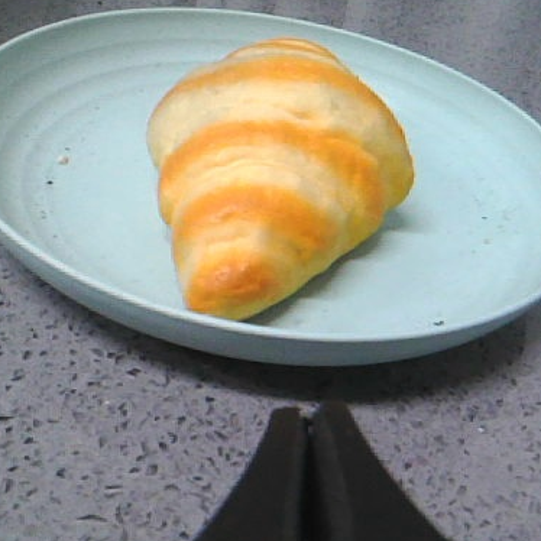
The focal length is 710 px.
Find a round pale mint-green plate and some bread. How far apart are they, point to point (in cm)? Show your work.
Round pale mint-green plate: pixel (45, 119), depth ≈ 25.1 cm
Bread: pixel (281, 155), depth ≈ 19.6 cm
Gap in the image plane ≈ 8.8 cm
Depth gap = 25.1 − 19.6 = 5.5 cm
Distance = √(gap in the image plane² + depth gap²) = √(8.8² + 5.5²) = 10.4 cm
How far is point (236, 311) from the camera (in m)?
0.185
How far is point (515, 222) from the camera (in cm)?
25.0
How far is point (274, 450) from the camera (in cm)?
9.6
